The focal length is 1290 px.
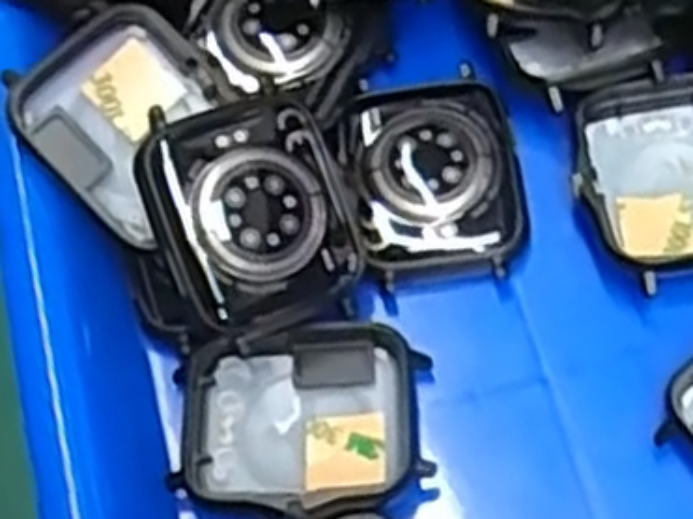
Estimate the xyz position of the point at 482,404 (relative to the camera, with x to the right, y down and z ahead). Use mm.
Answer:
(27, 29, 253)

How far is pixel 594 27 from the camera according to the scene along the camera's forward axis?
0.266 meters

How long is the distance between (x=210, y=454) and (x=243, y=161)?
56 millimetres

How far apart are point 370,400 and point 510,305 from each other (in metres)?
0.036

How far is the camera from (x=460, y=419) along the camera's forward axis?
0.828ft

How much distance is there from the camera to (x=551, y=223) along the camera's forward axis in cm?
26.7

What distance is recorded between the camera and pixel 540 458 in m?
0.247

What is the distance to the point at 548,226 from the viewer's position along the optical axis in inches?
10.51

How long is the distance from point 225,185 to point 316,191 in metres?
0.018

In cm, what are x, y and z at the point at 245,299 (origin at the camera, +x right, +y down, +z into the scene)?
(-1.9, 0.8, 24.6)

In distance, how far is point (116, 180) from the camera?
25.5cm

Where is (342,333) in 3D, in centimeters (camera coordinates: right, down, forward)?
(-0.1, 1.5, 25.4)

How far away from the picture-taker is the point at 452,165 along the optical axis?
0.853ft

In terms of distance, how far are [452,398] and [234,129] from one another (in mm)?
68

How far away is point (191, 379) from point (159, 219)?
33mm

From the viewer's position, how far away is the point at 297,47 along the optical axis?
0.266 m

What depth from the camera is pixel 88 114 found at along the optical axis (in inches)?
10.25

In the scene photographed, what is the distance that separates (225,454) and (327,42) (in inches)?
3.43
